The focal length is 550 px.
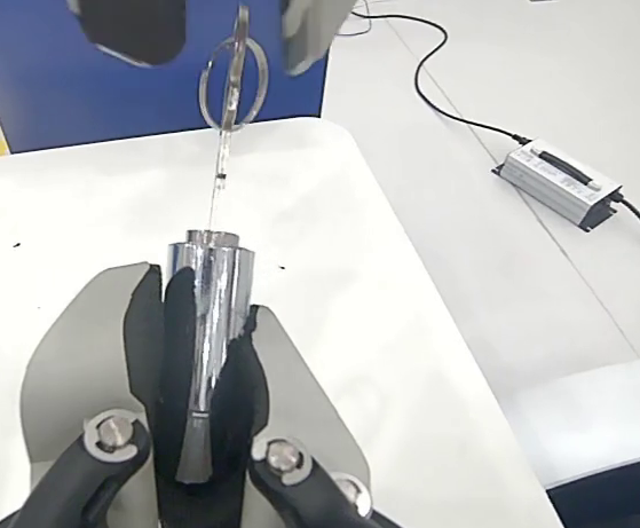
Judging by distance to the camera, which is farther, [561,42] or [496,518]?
[561,42]

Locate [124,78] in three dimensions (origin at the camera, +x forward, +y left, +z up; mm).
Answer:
(627, 225, 217)

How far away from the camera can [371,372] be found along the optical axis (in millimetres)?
434

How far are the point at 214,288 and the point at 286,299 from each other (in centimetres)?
36.5

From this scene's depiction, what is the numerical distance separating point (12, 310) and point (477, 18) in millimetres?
2265

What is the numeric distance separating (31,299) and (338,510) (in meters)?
0.441

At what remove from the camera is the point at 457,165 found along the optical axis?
1665 mm

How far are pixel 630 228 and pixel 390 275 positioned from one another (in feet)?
4.141

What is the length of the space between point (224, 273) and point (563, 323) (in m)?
1.318

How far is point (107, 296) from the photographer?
10.2 cm

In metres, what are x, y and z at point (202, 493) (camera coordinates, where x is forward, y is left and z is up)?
(0.102, 0.022, -0.045)

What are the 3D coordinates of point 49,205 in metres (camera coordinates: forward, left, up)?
(0.524, 0.271, 0.062)

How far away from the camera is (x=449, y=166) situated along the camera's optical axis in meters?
1.663

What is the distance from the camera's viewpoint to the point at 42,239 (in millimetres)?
492

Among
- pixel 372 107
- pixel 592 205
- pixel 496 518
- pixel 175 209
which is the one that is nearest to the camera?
pixel 496 518

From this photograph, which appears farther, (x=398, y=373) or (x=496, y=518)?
(x=398, y=373)

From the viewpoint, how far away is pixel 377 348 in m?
0.450

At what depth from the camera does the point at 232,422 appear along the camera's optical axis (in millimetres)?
103

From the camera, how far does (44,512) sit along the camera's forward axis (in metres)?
0.068

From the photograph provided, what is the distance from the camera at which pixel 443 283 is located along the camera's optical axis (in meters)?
1.354

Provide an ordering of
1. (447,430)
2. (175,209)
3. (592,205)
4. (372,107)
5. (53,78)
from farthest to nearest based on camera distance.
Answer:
1. (372,107)
2. (592,205)
3. (53,78)
4. (175,209)
5. (447,430)

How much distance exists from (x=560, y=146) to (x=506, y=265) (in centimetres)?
55.6
